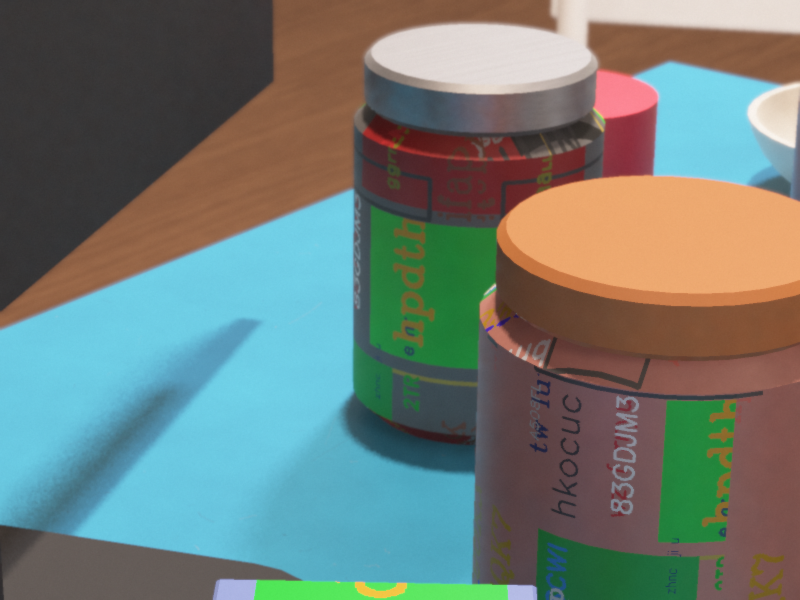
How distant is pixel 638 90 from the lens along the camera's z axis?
0.70 metres

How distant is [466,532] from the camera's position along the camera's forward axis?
589 mm

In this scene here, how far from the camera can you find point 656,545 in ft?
1.51

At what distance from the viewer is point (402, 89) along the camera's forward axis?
0.60 meters

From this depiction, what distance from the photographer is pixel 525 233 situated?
0.47 meters

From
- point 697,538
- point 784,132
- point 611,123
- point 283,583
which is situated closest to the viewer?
point 283,583

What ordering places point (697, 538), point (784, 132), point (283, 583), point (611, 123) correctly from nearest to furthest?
point (283, 583)
point (697, 538)
point (611, 123)
point (784, 132)

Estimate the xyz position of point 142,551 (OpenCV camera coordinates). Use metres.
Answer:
(-0.065, 0.064, 0.557)

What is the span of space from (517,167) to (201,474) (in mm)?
124

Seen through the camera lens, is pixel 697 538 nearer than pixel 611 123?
Yes

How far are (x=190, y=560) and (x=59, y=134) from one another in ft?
0.36

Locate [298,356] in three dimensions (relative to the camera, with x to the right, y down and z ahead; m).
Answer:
(-0.032, 0.018, 0.696)

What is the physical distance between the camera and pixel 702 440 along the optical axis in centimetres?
45.0

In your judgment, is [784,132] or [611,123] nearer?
[611,123]

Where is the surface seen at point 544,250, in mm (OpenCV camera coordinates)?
(31, -10, 465)

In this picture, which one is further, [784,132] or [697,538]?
[784,132]

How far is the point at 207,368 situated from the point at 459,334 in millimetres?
103

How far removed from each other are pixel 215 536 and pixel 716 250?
18.2 centimetres

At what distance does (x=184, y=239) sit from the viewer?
3.00 m

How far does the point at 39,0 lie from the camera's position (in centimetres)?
52.2

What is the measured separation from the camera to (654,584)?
0.46 metres

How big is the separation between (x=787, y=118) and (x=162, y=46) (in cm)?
34.0

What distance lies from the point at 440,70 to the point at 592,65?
44 mm
